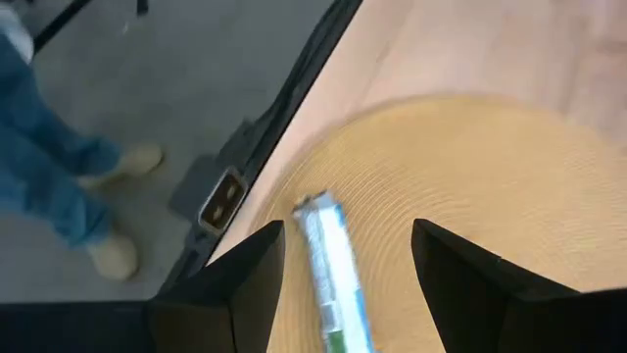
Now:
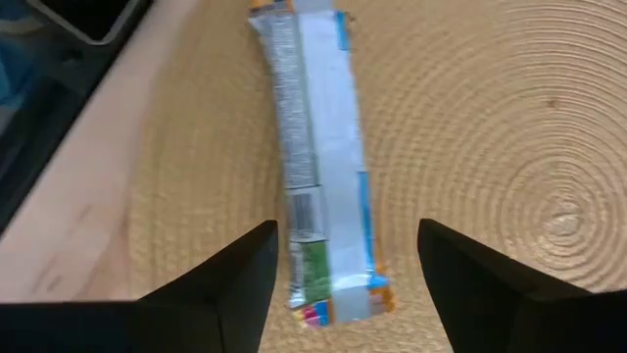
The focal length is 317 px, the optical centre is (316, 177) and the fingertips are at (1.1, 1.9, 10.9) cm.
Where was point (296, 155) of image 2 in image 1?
[322, 284]
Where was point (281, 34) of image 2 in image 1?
[310, 221]
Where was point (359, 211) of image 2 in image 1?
[358, 313]
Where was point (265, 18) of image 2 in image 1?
[301, 214]
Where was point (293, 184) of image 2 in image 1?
[322, 300]
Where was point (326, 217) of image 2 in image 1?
[343, 320]
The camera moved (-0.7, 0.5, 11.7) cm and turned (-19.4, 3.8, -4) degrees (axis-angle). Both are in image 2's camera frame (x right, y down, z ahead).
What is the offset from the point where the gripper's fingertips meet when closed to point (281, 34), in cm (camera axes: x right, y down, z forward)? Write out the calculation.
Match in image 1: (310, 221)
Lens distortion: small
With the camera's turn undone = (310, 221) rotated by (19.4, -3.8, 4) degrees = (289, 111)
Parallax in y = 111 − 34 = 77 px
Pixels from centre = 111 − 177 = -66 px
Depth = (focal length × move down − pixels from centre × move ahead) ÷ parallax = (317 × 0.5 − (-66) × 11.7) ÷ 77 = (158.5 − (-772.2)) ÷ 77 = 930.7 ÷ 77 = 12.1 cm
Right of the camera = (x − centre x) × depth ÷ focal length = (281 − 316) × 12.1 ÷ 317 = -1.3 cm
Down from the camera = (y − centre y) × depth ÷ focal length = (34 − 177) × 12.1 ÷ 317 = -5.5 cm
Offset = (right, down, depth) − fingertips = (-1.3, -5.5, 12.1) − (1.1, 1.9, 10.9) = (-2.4, -7.4, 1.2) cm
Between the fingers? no
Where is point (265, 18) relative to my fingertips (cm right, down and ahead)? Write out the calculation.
Match in image 1: (301, 214)
Lens distortion: small
With the camera's turn undone = (301, 214) rotated by (19.4, -3.8, 4) degrees = (280, 103)
Parallax in y = 103 − 18 = 85 px
Pixels from centre = 103 − 177 = -74 px
Depth = (focal length × move down − pixels from centre × move ahead) ÷ parallax = (317 × 0.5 − (-74) × 11.7) ÷ 85 = (158.5 − (-865.8)) ÷ 85 = 1024.3 ÷ 85 = 12.1 cm
Right of the camera = (x − centre x) × depth ÷ focal length = (265 − 316) × 12.1 ÷ 317 = -1.9 cm
Down from the camera = (y − centre y) × depth ÷ focal length = (18 − 177) × 12.1 ÷ 317 = -6.1 cm
Offset = (right, down, depth) − fingertips = (-1.9, -6.1, 12.1) − (1.1, 1.9, 10.9) = (-3.0, -8.0, 1.2) cm
Between the fingers? no
